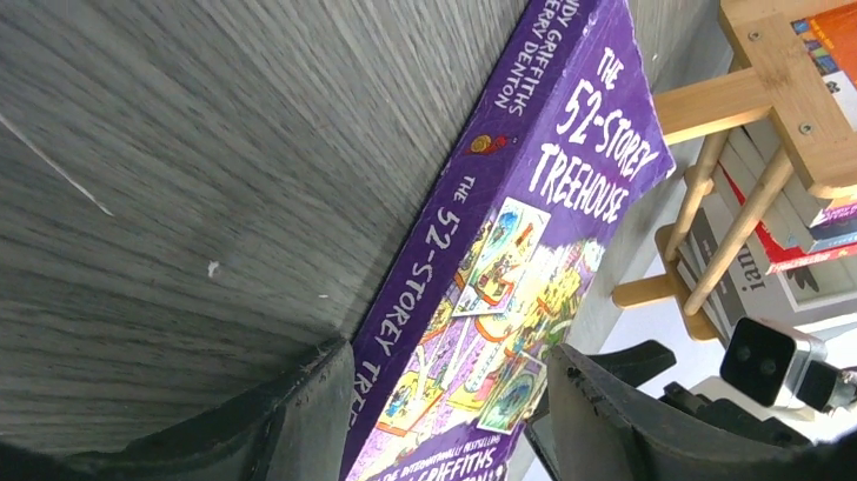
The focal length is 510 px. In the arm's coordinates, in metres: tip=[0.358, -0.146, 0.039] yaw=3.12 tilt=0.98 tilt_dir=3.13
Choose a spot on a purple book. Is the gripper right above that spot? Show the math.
Purple book: pixel (560, 155)
Where the gripper would land: (434, 339)
Error right in the image: about 0.060 m
Error up in the image: about 0.032 m
Image right, in the arm's axes = (cos(yaw), sin(yaw)) = (cos(3.12), sin(3.12)) = (-1.000, 0.022)
Image up, in the arm's axes = (-sin(yaw), cos(yaw)) = (-0.022, -1.000)
Move = error right * image right + error up * image up = 0.060 * (-1.000, 0.022) + 0.032 * (-0.022, -1.000) = (-0.061, -0.031) m
New position = tip + move = (0.358, -0.146) + (-0.061, -0.031) = (0.297, -0.177) m
Length of the move = sqrt((-0.061)^2 + (-0.031)^2) = 0.068 m
Lined up (within 0.02 m)? 0.068 >= 0.02, so no
